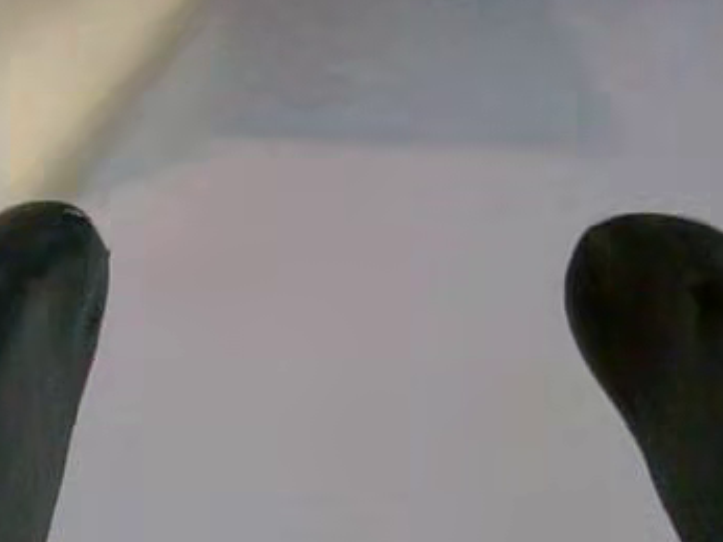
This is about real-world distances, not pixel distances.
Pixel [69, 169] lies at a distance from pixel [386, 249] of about 18.5 cm.
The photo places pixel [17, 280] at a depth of 7.4 cm.
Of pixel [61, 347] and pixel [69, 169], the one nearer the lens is pixel [61, 347].
